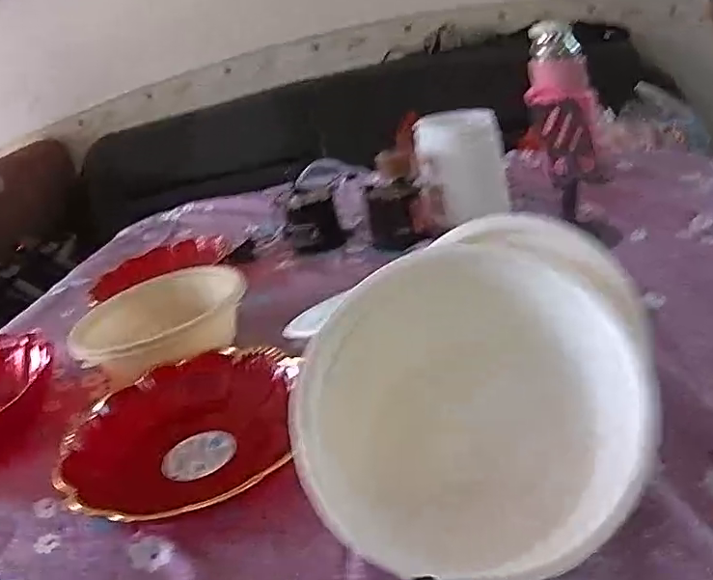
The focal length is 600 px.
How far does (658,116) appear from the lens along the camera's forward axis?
1199mm

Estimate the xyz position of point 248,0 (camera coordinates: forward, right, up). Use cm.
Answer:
(175.1, -28.3, 95.3)

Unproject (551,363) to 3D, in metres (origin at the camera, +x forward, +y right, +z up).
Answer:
(0.272, 0.094, -0.030)

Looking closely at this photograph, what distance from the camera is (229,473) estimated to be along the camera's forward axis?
0.32 metres

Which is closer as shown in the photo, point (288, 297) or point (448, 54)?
point (288, 297)

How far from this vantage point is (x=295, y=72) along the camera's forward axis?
1843mm

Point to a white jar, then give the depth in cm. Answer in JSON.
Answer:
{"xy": [460, 161], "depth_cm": 58.0}

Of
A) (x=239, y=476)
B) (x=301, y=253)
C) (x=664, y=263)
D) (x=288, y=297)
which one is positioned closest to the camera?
(x=239, y=476)

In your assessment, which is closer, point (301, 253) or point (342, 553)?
point (342, 553)

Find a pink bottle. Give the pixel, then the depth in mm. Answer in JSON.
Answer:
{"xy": [562, 118], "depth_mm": 522}

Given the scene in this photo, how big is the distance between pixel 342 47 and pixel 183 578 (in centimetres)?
179.4

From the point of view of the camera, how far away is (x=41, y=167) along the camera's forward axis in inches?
71.24

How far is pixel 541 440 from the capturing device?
10.30 inches

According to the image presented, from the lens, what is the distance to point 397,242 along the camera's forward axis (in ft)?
1.91

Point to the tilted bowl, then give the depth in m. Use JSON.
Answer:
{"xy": [475, 412], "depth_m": 0.275}

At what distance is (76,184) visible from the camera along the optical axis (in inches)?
74.67

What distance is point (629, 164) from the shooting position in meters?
0.70

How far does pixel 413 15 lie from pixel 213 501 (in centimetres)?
175.8

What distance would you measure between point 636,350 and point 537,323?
53mm

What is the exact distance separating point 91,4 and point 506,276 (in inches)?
79.94
